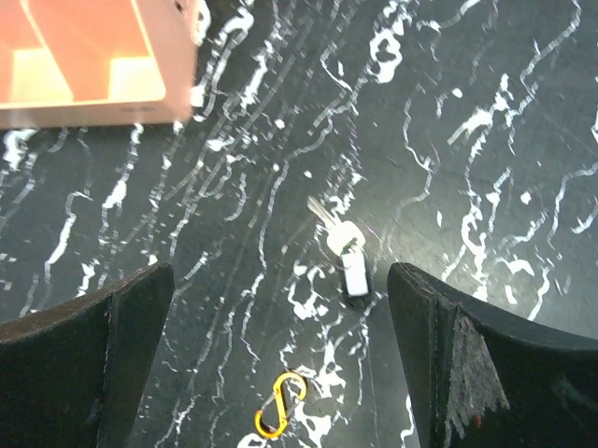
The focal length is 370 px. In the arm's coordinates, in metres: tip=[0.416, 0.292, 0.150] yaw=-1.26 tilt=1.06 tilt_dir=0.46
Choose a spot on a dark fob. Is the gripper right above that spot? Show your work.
Dark fob: pixel (355, 281)
Going straight down, the gripper lands at: (326, 277)
Gap right in the image ≈ 0.021 m
Gap up in the image ≈ -0.003 m
Image right, in the arm's axes = (cos(yaw), sin(yaw)) = (cos(-1.26), sin(-1.26)) = (0.306, -0.952)
Image up, in the arm's axes = (-sin(yaw), cos(yaw)) = (0.952, 0.306)
Move = gap right × image right + gap up × image up = 0.021 × (0.306, -0.952) + (-0.003) × (0.952, 0.306) = (0.004, -0.021) m
Goal = tip + move = (0.416, 0.292) + (0.004, -0.021) = (0.420, 0.271) m
Distance to move = √(0.004² + (-0.021)²) = 0.021 m
Lined up (within 0.02 m)? 0.021 ≥ 0.02, so no
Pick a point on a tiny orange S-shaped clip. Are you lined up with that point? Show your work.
Tiny orange S-shaped clip: pixel (280, 406)
Going straight down, the gripper lands at: (326, 277)
Gap right in the image ≈ -0.034 m
Gap up in the image ≈ -0.092 m
Image right, in the arm's axes = (cos(yaw), sin(yaw)) = (cos(-1.26), sin(-1.26)) = (0.306, -0.952)
Image up, in the arm's axes = (-sin(yaw), cos(yaw)) = (0.952, 0.306)
Move = gap right × image right + gap up × image up = -0.034 × (0.306, -0.952) + (-0.092) × (0.952, 0.306) = (-0.098, 0.004) m
Goal = tip + move = (0.416, 0.292) + (-0.098, 0.004) = (0.318, 0.296) m
Distance to move = √((-0.098)² + 0.004²) = 0.098 m
Lined up (within 0.02 m)? 0.098 ≥ 0.02, so no
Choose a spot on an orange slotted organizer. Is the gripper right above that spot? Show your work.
Orange slotted organizer: pixel (93, 65)
Going straight down, the gripper lands at: (326, 277)
Gap right in the image ≈ -0.194 m
Gap up in the image ≈ 0.180 m
Image right, in the arm's axes = (cos(yaw), sin(yaw)) = (cos(-1.26), sin(-1.26)) = (0.306, -0.952)
Image up, in the arm's axes = (-sin(yaw), cos(yaw)) = (0.952, 0.306)
Move = gap right × image right + gap up × image up = -0.194 × (0.306, -0.952) + 0.180 × (0.952, 0.306) = (0.112, 0.240) m
Goal = tip + move = (0.416, 0.292) + (0.112, 0.240) = (0.528, 0.532) m
Distance to move = √(0.112² + 0.240²) = 0.265 m
Lined up (within 0.02 m)? 0.265 ≥ 0.02, so no
